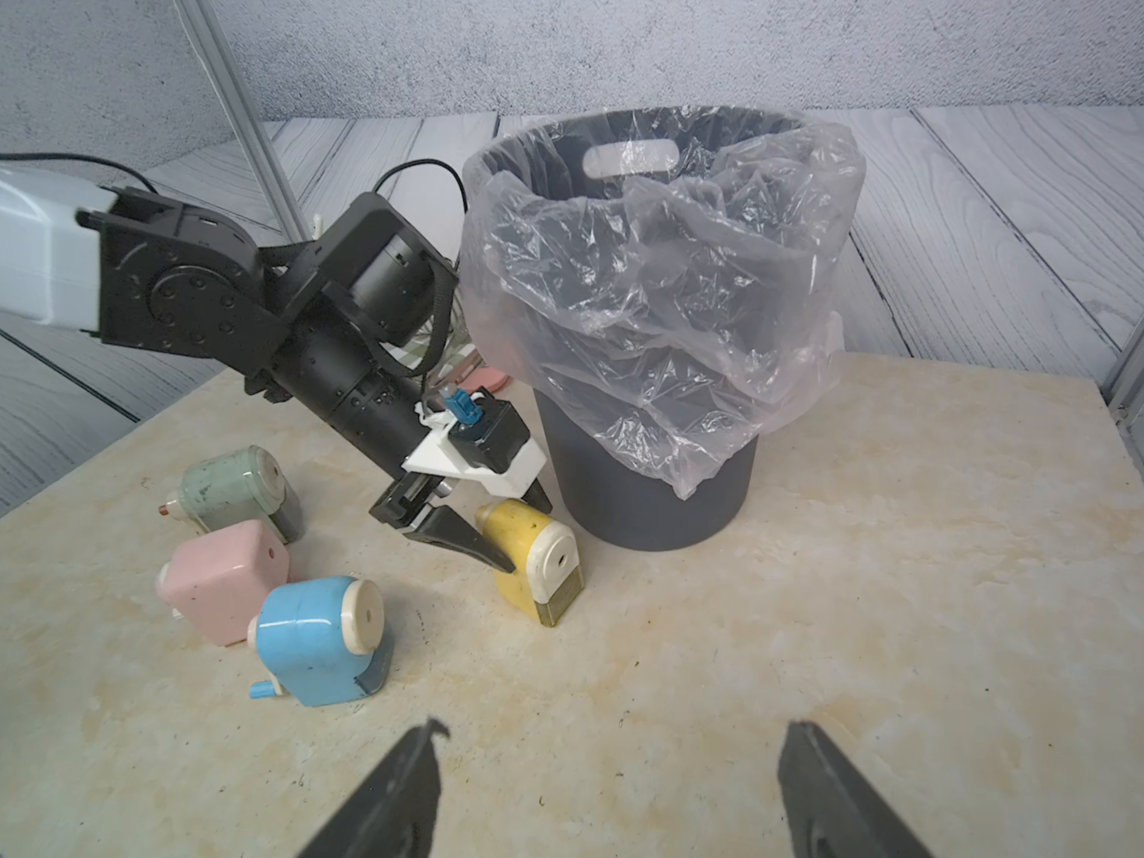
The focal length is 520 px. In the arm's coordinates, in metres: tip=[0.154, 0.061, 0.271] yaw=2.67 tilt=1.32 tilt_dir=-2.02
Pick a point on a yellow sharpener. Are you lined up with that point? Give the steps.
Yellow sharpener: pixel (535, 557)
Spot straight below the gripper: below the picture
Gap right in the picture ≈ -0.075 m
Gap up in the picture ≈ 0.180 m
Picture right, in the arm's axes = (cos(yaw), sin(yaw)) = (cos(2.67), sin(2.67)) = (-0.891, 0.454)
Picture up, in the arm's axes = (-sin(yaw), cos(yaw)) = (-0.454, -0.891)
Move = gap right × picture right + gap up × picture up = -0.075 × (-0.891, 0.454) + 0.180 × (-0.454, -0.891) = (-0.015, -0.194) m
Target = tip + move = (0.154, 0.061) + (-0.015, -0.194) = (0.139, -0.133) m
Distance to move = √((-0.015)² + (-0.194)²) = 0.195 m
Lined up (within 0.02 m)? 0.195 ≥ 0.02, so no
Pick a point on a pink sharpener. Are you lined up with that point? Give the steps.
Pink sharpener: pixel (223, 580)
Spot straight below the gripper: below the picture
Gap right in the picture ≈ -0.309 m
Gap up in the picture ≈ 0.184 m
Picture right, in the arm's axes = (cos(yaw), sin(yaw)) = (cos(2.67), sin(2.67)) = (-0.891, 0.454)
Picture up, in the arm's axes = (-sin(yaw), cos(yaw)) = (-0.454, -0.891)
Move = gap right × picture right + gap up × picture up = -0.309 × (-0.891, 0.454) + 0.184 × (-0.454, -0.891) = (0.192, -0.304) m
Target = tip + move = (0.154, 0.061) + (0.192, -0.304) = (0.346, -0.243) m
Distance to move = √(0.192² + (-0.304)²) = 0.360 m
Lined up (within 0.02 m)? 0.360 ≥ 0.02, so no
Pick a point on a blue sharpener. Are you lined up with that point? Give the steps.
Blue sharpener: pixel (316, 640)
Spot straight below the gripper: below the picture
Gap right in the picture ≈ -0.217 m
Gap up in the picture ≈ 0.136 m
Picture right, in the arm's axes = (cos(yaw), sin(yaw)) = (cos(2.67), sin(2.67)) = (-0.891, 0.454)
Picture up, in the arm's axes = (-sin(yaw), cos(yaw)) = (-0.454, -0.891)
Move = gap right × picture right + gap up × picture up = -0.217 × (-0.891, 0.454) + 0.136 × (-0.454, -0.891) = (0.132, -0.220) m
Target = tip + move = (0.154, 0.061) + (0.132, -0.220) = (0.286, -0.159) m
Distance to move = √(0.132² + (-0.220)²) = 0.257 m
Lined up (within 0.02 m)? 0.257 ≥ 0.02, so no
